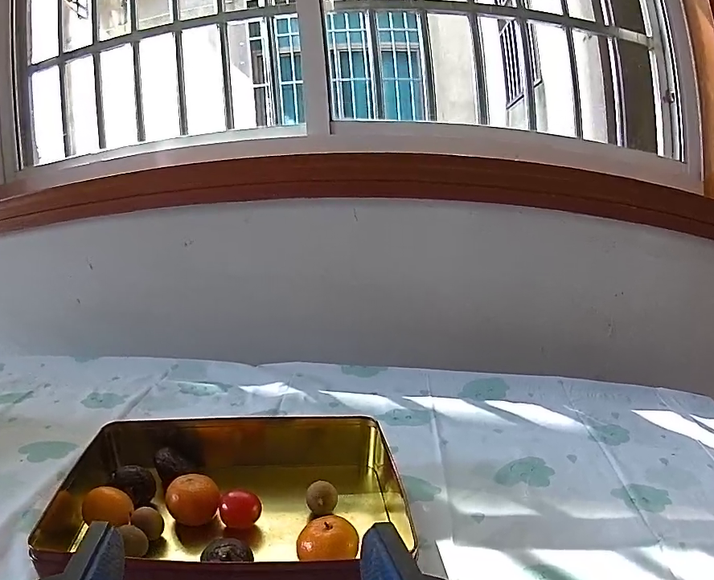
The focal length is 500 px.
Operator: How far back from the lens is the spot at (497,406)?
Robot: 0.542 m
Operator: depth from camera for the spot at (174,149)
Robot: 0.823 m
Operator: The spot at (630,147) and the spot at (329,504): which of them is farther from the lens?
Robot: the spot at (630,147)
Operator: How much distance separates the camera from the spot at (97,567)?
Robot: 0.081 m
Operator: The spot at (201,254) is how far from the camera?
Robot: 0.766 m
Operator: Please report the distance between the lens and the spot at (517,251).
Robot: 0.722 m
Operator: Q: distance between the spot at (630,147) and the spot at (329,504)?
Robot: 0.909 m
